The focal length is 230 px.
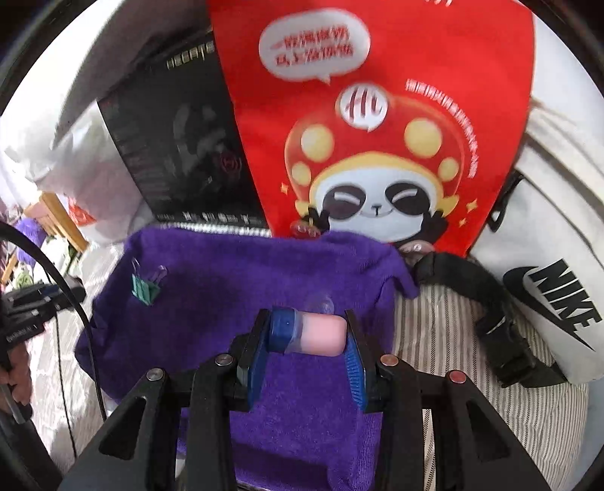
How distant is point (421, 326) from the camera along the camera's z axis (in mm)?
191

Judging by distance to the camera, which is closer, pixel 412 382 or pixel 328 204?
pixel 412 382

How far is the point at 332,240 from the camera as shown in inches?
8.55

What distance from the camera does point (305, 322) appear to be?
97 millimetres

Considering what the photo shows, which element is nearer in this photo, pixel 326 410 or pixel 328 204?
pixel 326 410

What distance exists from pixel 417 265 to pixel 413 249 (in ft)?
0.058

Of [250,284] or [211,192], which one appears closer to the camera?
[250,284]

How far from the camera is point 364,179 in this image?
174mm

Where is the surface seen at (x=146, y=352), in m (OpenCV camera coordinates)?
(-0.175, 0.105, 0.194)

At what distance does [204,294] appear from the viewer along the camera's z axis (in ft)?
0.761

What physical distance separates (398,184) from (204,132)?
18.6 cm

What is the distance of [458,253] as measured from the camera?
20.9 centimetres

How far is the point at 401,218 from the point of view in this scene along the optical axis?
19.5cm

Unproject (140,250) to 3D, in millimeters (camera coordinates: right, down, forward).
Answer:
(-233, -9, 264)

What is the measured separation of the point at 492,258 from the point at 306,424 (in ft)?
0.759

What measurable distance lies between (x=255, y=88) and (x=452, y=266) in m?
0.232

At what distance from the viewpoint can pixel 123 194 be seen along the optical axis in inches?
10.48

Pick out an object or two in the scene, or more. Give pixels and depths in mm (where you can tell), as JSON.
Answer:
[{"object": "blue cap", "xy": [282, 330], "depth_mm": 92}, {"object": "white Nike bag", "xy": [547, 264]}, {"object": "red panda-print paper bag", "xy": [378, 113], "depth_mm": 132}]
